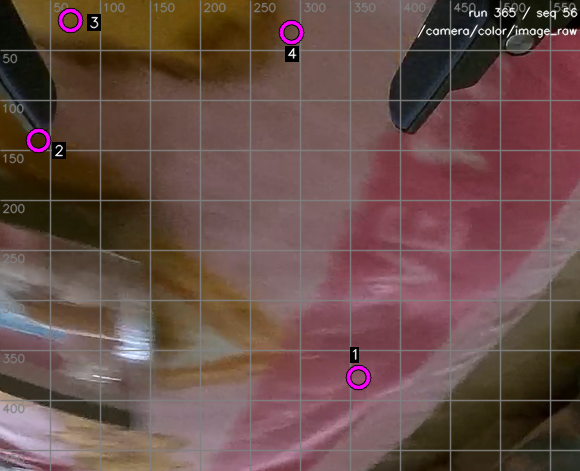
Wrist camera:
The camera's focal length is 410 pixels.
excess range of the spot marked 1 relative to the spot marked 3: 173 millimetres.
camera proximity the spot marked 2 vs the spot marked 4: The spot marked 4.
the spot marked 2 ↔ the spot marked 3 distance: 69 millimetres.
